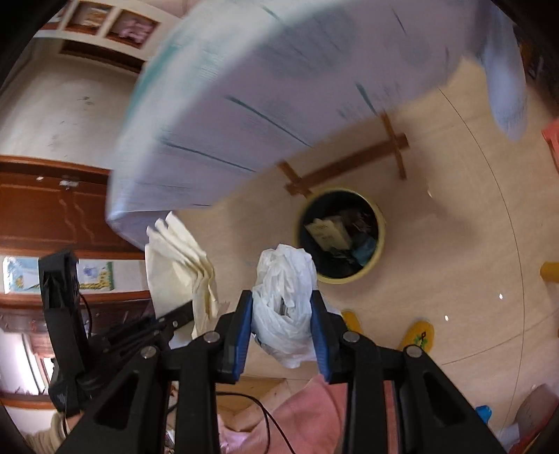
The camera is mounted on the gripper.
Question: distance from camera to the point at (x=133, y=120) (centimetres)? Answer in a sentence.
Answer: Along the camera's viewing axis, the point at (x=133, y=120) is 27.8 cm out.

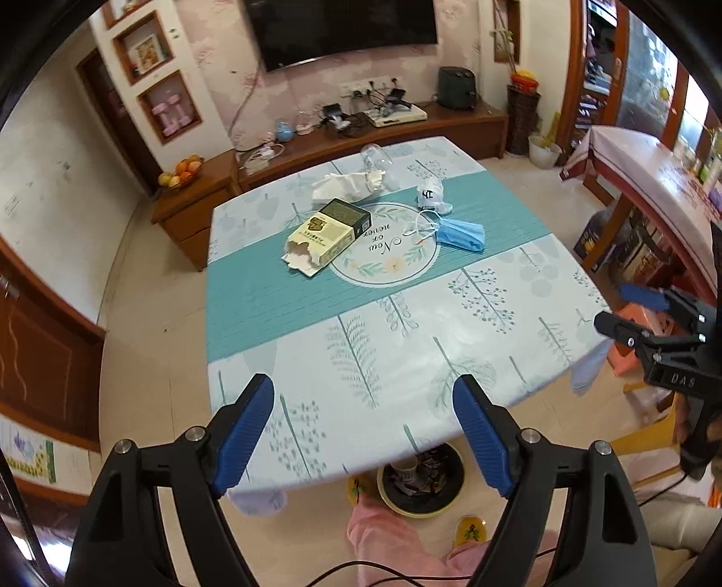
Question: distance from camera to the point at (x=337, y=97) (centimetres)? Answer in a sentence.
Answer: Along the camera's viewing axis, the point at (x=337, y=97) is 136.2 cm out.

